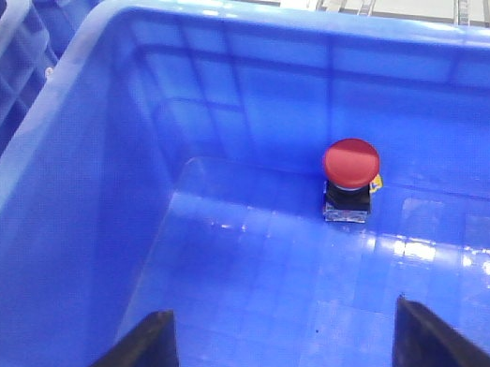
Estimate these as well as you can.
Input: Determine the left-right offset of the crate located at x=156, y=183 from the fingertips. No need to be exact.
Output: Left 0.10 m
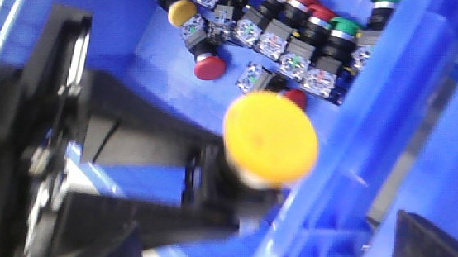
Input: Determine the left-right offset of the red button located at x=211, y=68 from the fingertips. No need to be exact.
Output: Left 0.06 m
